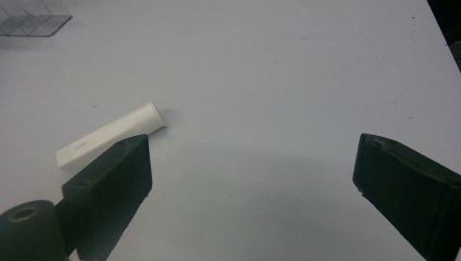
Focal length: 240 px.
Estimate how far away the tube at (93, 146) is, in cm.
18.7
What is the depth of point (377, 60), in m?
0.233
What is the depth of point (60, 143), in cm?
22.3
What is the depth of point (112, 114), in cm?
23.5
